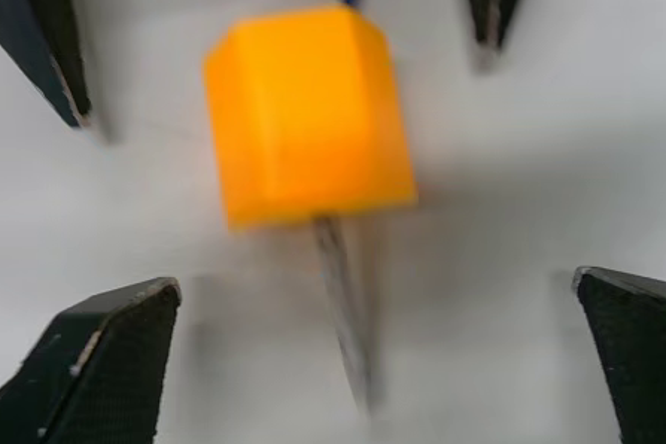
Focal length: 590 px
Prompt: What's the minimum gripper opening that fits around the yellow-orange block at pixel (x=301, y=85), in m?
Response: 0.031 m

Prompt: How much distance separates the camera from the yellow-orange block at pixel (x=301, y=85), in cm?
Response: 8.8 cm

